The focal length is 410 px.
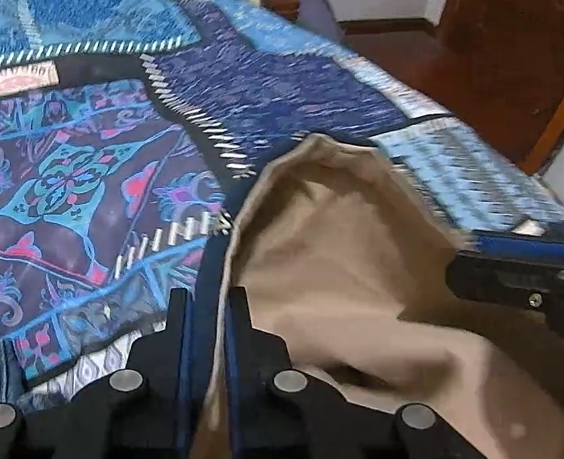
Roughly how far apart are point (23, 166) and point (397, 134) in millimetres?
318

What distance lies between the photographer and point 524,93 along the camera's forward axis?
1.533 meters

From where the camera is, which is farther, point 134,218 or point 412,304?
point 134,218

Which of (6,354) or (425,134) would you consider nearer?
(6,354)

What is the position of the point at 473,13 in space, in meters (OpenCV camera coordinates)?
(0.951, -0.967, 1.602)

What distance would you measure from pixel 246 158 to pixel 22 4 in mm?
320

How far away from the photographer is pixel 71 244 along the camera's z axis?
0.222 m

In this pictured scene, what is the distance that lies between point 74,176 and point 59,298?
9.3 cm

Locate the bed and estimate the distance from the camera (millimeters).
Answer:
(88, 140), 291 millimeters

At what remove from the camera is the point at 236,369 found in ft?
0.287

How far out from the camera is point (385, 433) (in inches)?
2.81

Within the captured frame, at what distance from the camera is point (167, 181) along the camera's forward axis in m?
0.245

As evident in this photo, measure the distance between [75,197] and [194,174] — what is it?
0.079m

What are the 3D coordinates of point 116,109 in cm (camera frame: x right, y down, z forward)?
(-14.3, -10.4, 32.8)

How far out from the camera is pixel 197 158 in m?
0.266

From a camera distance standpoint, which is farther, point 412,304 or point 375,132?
point 375,132

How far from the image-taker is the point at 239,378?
0.084 m

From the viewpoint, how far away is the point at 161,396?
0.249 ft
